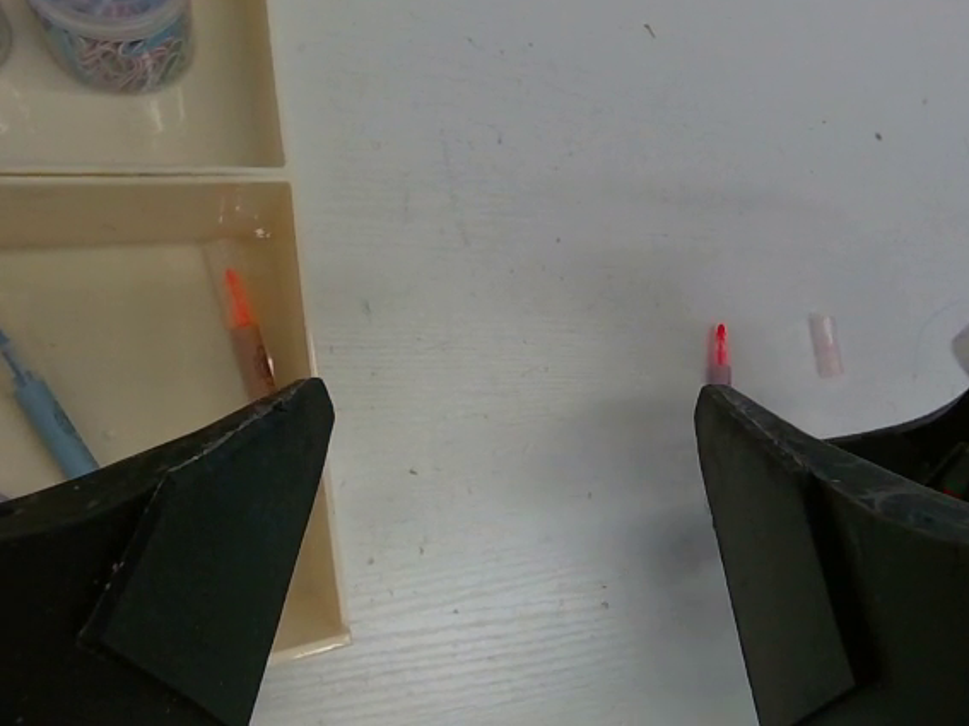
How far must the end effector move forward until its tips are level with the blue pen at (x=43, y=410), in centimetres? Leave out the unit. 5.1
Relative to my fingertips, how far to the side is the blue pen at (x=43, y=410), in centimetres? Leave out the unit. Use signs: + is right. -18.2
